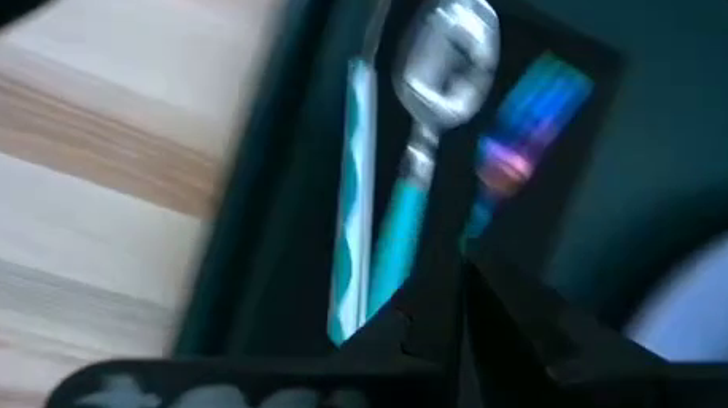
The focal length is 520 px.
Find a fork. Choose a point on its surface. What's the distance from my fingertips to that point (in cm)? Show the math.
Where the fingertips would meet: at (468, 264), depth ≈ 11.0 cm
Fork: at (528, 121), depth ≈ 24.2 cm
Forward = object depth - fingertip depth = 24.2 - 11.0 = 13.2 cm
Right of the fingertips ≈ 4.1 cm
Down from the fingertips ≈ -4.4 cm
Distance = √(forward² + right² + down²) = √(13.2² + 4.1² + (-4.4)²) = 14.5 cm
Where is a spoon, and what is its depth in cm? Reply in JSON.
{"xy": [449, 48], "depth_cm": 22.3}
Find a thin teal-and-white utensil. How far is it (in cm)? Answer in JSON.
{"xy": [355, 202], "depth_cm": 23.1}
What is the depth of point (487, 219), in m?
0.25
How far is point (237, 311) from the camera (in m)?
0.23
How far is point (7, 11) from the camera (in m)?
0.20
